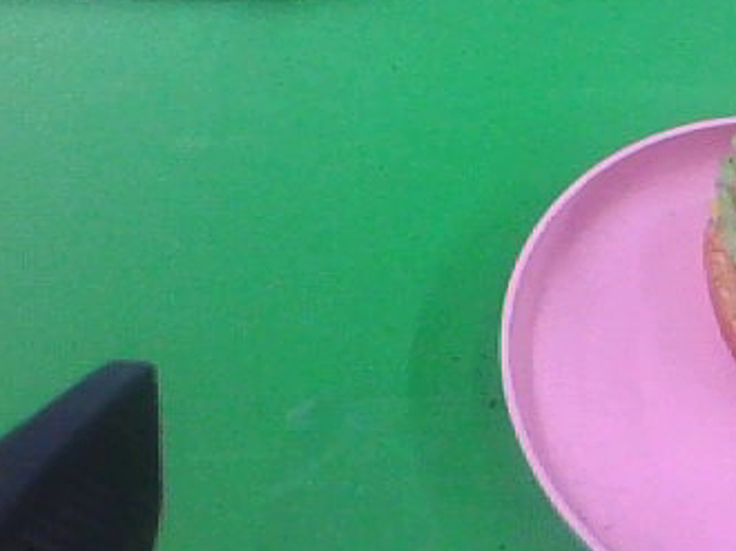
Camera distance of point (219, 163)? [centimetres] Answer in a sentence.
Seen from the camera, point (219, 163) lies at a depth of 47.9 centimetres.
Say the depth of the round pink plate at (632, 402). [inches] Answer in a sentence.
The range from the camera to the round pink plate at (632, 402) is 15.4 inches.
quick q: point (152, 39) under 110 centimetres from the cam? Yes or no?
yes
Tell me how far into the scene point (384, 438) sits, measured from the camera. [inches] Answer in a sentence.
Seen from the camera, point (384, 438) lies at a depth of 15.7 inches.
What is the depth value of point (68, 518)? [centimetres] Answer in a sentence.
Point (68, 518) appears at a camera distance of 9.4 centimetres.
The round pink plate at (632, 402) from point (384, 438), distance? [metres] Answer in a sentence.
Between the round pink plate at (632, 402) and point (384, 438), the distance is 0.087 metres.
